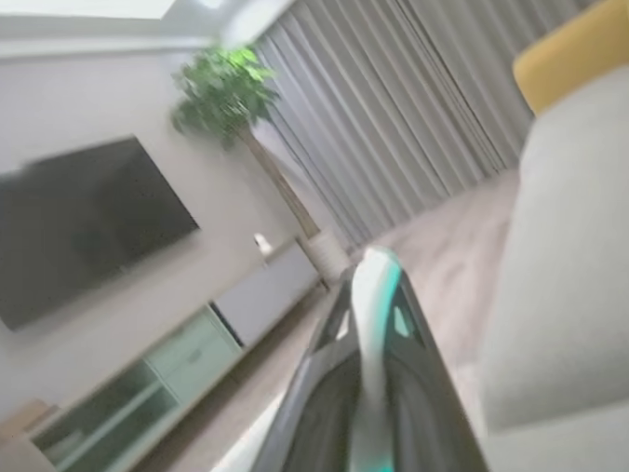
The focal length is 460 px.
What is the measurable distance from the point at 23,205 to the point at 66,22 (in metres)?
1.21

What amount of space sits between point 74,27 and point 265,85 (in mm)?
1171

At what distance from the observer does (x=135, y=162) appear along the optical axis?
9.300 feet

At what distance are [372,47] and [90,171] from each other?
2.10 m

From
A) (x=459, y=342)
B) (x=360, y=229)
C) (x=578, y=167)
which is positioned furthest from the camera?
(x=360, y=229)

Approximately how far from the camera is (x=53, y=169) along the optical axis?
2.46m

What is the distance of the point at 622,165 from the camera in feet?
2.58

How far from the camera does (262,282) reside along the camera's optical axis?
9.145 ft

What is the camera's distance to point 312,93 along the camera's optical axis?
12.298ft

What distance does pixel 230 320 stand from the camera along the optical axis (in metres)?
2.50

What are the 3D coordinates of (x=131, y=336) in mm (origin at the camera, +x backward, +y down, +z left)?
(-2453, 514, 922)

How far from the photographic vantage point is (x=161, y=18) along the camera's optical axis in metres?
3.37

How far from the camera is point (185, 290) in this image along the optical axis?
2791 mm

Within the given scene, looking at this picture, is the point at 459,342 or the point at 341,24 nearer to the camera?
the point at 459,342

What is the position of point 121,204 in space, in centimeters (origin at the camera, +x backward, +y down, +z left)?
(-265.7, -17.1, 104.6)

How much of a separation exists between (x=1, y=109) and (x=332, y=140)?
2181 mm

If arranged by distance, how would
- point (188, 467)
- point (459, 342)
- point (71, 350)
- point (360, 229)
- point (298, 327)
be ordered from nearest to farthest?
point (459, 342)
point (188, 467)
point (71, 350)
point (298, 327)
point (360, 229)

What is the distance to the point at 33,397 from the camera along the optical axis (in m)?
2.05

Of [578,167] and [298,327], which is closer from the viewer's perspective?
[578,167]

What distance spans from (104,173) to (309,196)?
1698mm

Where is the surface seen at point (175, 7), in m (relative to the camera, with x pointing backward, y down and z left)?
(-3.363, -1.596, 0.963)

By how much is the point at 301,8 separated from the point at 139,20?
1153mm

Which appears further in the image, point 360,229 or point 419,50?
point 360,229
